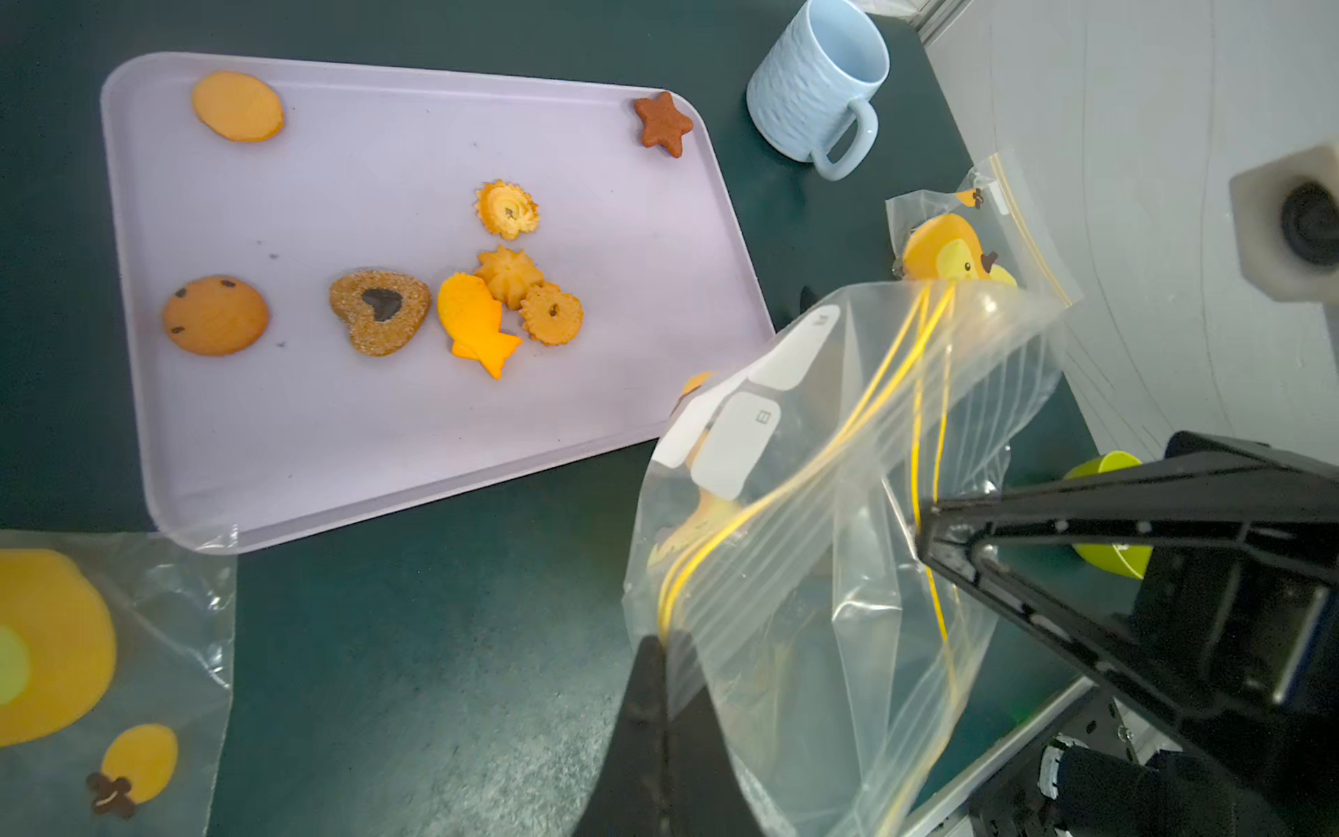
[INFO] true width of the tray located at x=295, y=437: 27.1 cm
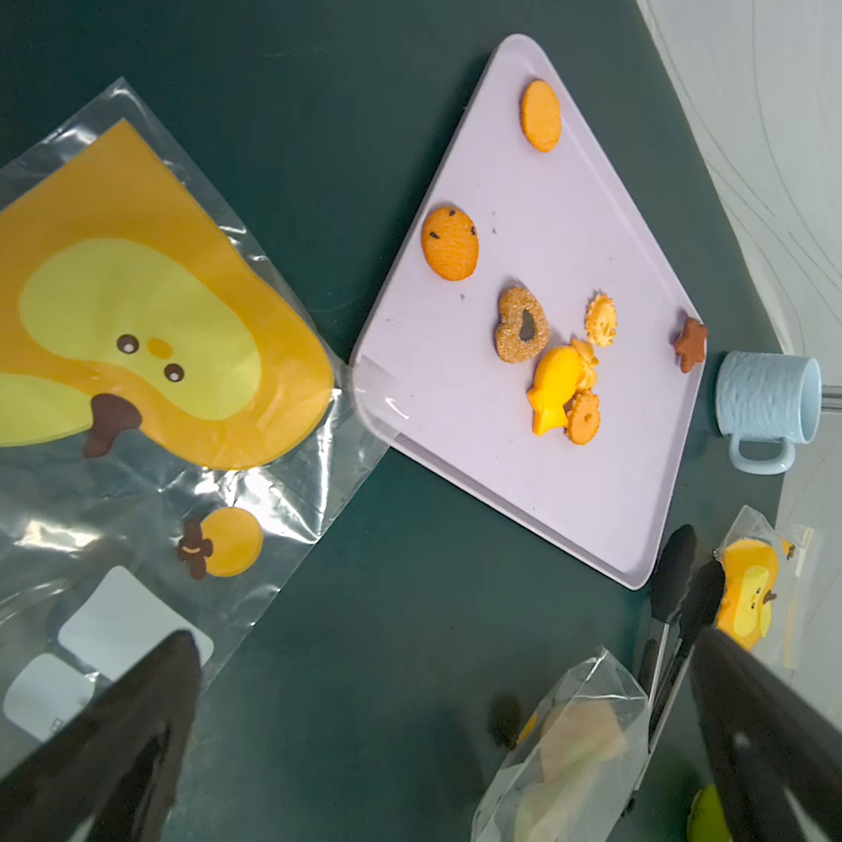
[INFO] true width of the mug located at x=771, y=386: 12.1 cm
